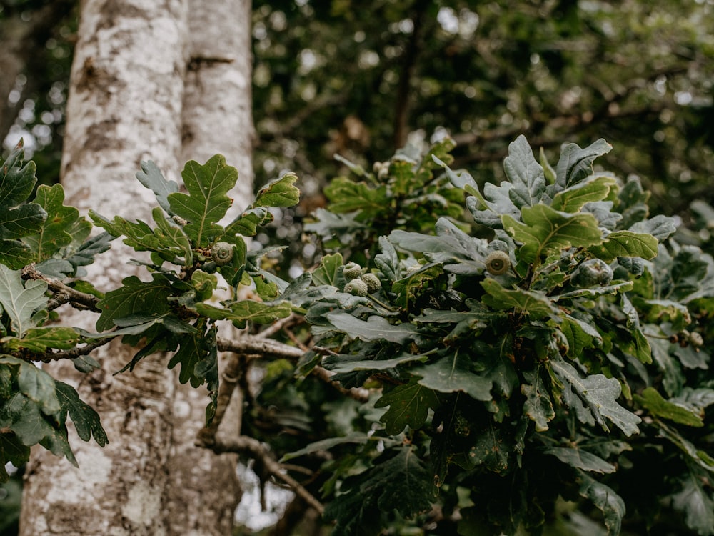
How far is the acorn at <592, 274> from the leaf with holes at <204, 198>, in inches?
13.2 in.
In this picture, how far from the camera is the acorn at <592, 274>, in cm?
72.1 cm.
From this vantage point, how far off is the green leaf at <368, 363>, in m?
0.689 m.
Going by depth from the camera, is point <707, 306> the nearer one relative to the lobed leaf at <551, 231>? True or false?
False.
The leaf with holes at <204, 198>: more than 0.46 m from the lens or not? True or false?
True.
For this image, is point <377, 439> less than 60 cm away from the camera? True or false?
False.
